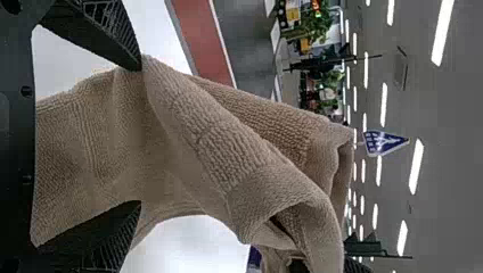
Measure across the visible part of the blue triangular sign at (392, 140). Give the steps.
Physical span: about 47.9 cm
Edges: (366, 144), (407, 138)
Span in the image = sqrt((407 - 366)^2 + (144 - 138)^2) = 41 px
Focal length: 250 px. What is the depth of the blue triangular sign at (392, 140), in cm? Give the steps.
Distance from the camera = focal length * physical span / span in the image = 250 * 47.9 / 41 = 292.1 cm
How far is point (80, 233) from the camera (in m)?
0.137
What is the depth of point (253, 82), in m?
4.191
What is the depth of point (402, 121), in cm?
517.9
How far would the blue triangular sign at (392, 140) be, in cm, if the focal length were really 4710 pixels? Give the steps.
Distance from the camera = focal length * physical span / span in the image = 4710 * 47.9 / 41 = 5502.7 cm
